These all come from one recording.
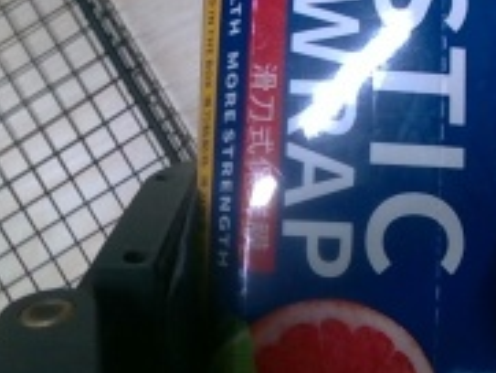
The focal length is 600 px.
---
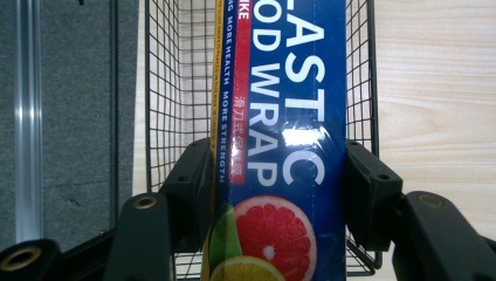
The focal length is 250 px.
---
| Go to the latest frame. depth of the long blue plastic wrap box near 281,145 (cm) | 8.4 |
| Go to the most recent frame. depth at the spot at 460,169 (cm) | 24.1 |
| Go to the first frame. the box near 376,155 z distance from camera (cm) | 8.5 |
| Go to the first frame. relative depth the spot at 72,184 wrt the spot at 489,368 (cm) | 18.6 |
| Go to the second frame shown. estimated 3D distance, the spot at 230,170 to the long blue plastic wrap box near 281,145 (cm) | 1.9 |
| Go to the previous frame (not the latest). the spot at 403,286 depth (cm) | 8.3 |
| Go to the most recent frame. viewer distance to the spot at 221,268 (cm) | 7.9 |
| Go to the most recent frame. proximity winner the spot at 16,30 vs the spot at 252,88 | spot at 252,88 |
